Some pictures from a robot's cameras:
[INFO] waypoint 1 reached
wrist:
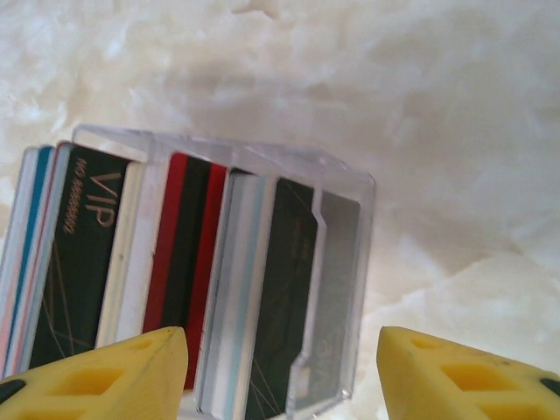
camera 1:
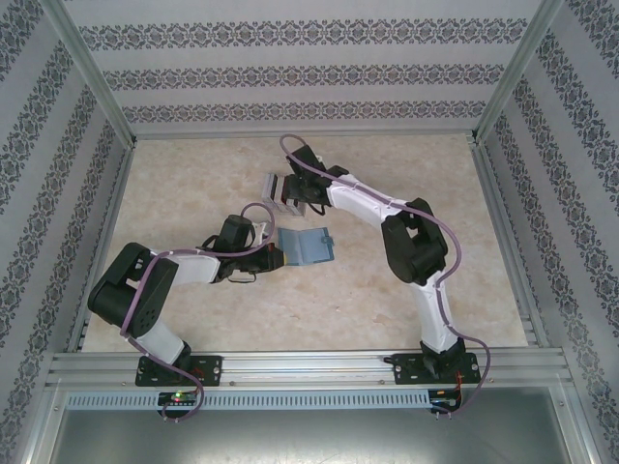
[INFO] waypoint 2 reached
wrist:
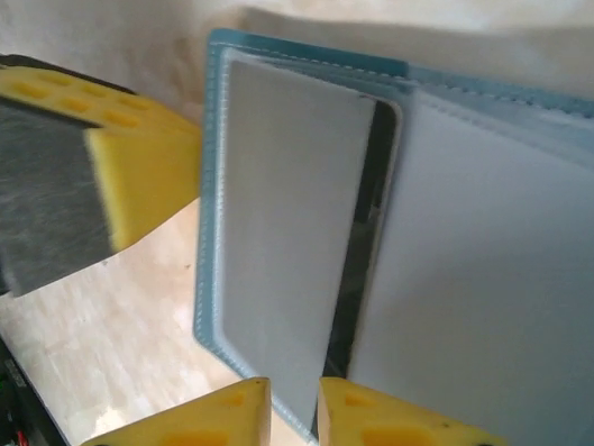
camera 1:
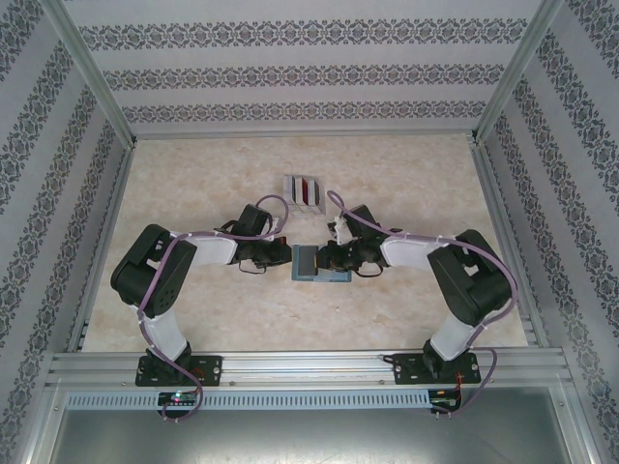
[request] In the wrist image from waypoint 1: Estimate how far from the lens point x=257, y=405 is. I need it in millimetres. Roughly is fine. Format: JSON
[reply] {"estimate_mm": 116}
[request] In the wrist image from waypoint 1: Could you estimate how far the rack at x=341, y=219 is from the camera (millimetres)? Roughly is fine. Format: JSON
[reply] {"estimate_mm": 145}
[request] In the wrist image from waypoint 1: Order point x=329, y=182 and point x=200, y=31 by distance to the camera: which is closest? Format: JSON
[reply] {"estimate": "point x=329, y=182"}
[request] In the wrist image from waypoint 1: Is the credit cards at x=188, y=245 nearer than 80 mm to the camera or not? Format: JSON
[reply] {"estimate": false}
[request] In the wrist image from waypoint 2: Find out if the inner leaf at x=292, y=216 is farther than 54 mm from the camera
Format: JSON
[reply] {"estimate": true}
